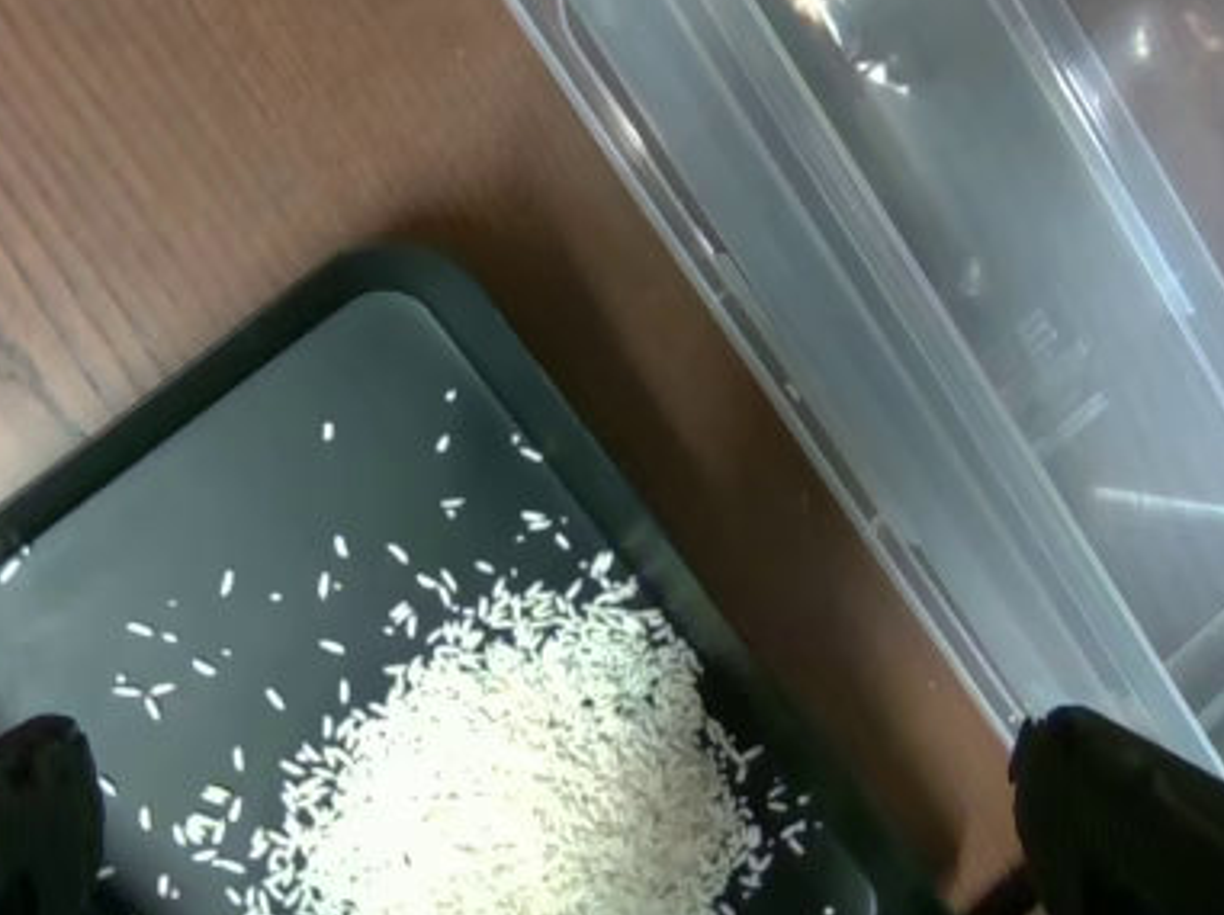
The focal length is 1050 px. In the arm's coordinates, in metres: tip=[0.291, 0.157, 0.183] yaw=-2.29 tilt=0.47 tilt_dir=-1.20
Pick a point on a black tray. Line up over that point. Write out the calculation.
Black tray: at (383, 351)
Spot straight below the gripper: (383, 496)
Offset right in the picture: about 0.000 m
Offset up in the picture: about 0.039 m
Picture right, in the arm's axes = (cos(yaw), sin(yaw)) = (cos(-2.29), sin(-2.29)) = (-0.659, -0.752)
Picture up, in the arm's axes = (-sin(yaw), cos(yaw)) = (0.752, -0.659)
Move = offset right * picture right + offset up * picture up = 0.000 * (-0.659, -0.752) + 0.039 * (0.752, -0.659) = (0.029, -0.026) m
New position = tip + move = (0.291, 0.157) + (0.029, -0.026) = (0.320, 0.131) m
Length of the move = sqrt(0.029^2 + (-0.026)^2) = 0.039 m
Lined up to begin with (within 0.02 m)? 0.039 >= 0.02, so no
